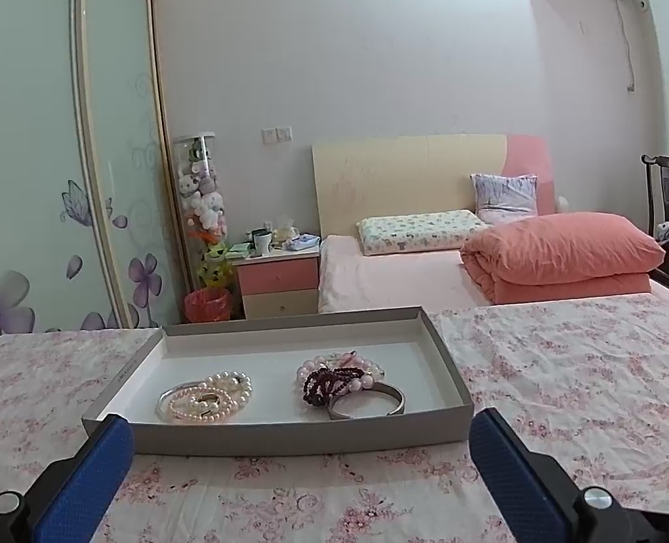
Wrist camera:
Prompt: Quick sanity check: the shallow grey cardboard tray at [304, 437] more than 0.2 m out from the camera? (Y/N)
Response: Y

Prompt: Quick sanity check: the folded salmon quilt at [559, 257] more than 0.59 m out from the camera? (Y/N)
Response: Y

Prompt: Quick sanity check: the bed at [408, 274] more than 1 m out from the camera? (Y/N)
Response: Y

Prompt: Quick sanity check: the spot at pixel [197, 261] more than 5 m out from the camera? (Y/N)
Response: N

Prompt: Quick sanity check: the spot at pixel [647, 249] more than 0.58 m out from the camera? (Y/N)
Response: Y

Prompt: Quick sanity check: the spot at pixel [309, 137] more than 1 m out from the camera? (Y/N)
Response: Y

